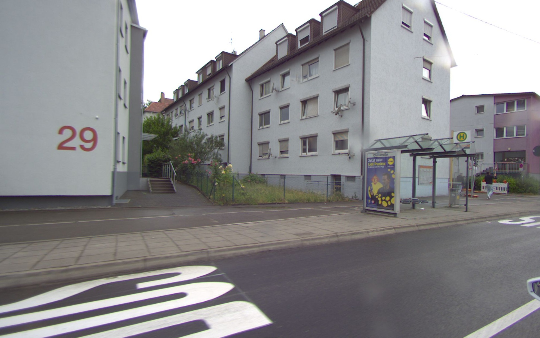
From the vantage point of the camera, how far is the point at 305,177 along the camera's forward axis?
20053 mm

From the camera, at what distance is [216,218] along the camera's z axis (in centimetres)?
844

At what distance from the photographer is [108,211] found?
9.65m

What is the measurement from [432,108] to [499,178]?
13.2m

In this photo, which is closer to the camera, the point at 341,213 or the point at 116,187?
the point at 341,213

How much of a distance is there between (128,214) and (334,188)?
12.9 meters

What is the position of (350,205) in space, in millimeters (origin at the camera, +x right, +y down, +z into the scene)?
(3490, 1454, 12311)

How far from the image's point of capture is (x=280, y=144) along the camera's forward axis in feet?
74.5

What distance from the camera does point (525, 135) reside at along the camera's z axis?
29.4 meters

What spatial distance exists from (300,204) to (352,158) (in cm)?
579

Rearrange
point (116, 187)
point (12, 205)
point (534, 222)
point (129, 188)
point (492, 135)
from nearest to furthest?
point (534, 222) → point (12, 205) → point (116, 187) → point (129, 188) → point (492, 135)

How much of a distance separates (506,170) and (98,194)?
120 ft

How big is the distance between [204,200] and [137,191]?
4201mm

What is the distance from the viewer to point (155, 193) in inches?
560

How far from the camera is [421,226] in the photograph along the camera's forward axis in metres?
7.87

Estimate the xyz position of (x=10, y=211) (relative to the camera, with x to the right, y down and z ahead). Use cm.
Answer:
(-879, 129, 930)

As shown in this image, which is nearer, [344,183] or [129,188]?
[129,188]

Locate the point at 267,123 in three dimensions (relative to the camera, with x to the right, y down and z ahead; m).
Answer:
(-0.42, -4.00, 24.28)

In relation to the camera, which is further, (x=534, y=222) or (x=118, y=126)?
(x=118, y=126)

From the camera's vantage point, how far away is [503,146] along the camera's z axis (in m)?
30.8

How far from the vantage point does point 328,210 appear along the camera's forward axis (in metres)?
10.1

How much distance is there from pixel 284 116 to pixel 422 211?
644 inches

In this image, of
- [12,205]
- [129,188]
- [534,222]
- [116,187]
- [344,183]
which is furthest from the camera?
[344,183]
